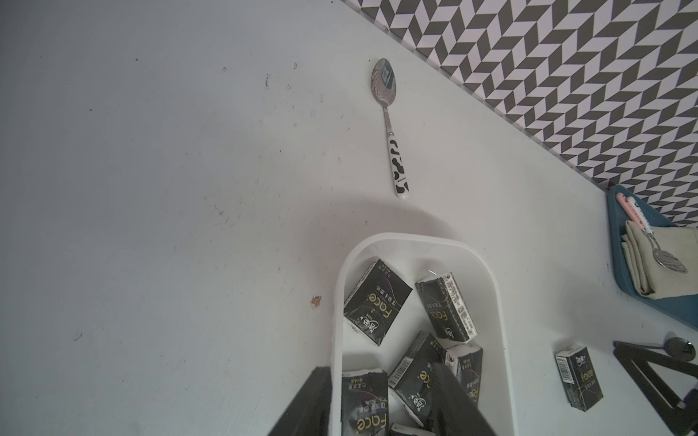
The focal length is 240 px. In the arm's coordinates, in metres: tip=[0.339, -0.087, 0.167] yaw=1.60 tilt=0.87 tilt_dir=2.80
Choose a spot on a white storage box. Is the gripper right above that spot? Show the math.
White storage box: at (415, 255)
Where the gripper would land: (296, 335)
Gap right in the image ~ 0.116 m
Gap up in the image ~ 0.074 m
Image right, in the arm's axes = (cos(yaw), sin(yaw)) = (cos(1.60), sin(1.60)) = (-0.029, 1.000)
Image up, in the arm's axes = (-sin(yaw), cos(yaw)) = (-1.000, -0.029)
Move = gap right * image right + gap up * image up = 0.116 * (-0.029, 1.000) + 0.074 * (-1.000, -0.029) = (-0.077, 0.114) m
Goal = tip + move = (0.339, -0.087) + (-0.077, 0.114) = (0.262, 0.027) m
Distance to move = sqrt((-0.077)**2 + 0.114**2) = 0.138 m
Lined up (within 0.02 m)? 0.138 >= 0.02, so no
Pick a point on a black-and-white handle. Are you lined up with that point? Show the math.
Black-and-white handle: at (396, 161)
Where the gripper would land: (296, 335)
Gap right in the image ~ 0.111 m
Gap up in the image ~ 0.194 m
Image right, in the arm's axes = (cos(yaw), sin(yaw)) = (cos(1.60), sin(1.60)) = (-0.029, 1.000)
Image up, in the arm's axes = (-sin(yaw), cos(yaw)) = (-1.000, -0.029)
Move = gap right * image right + gap up * image up = 0.111 * (-0.029, 1.000) + 0.194 * (-1.000, -0.029) = (-0.197, 0.105) m
Goal = tip + move = (0.339, -0.087) + (-0.197, 0.105) = (0.142, 0.018) m
Distance to move = sqrt((-0.197)**2 + 0.105**2) = 0.223 m
Lined up (within 0.02 m)? 0.223 >= 0.02, so no
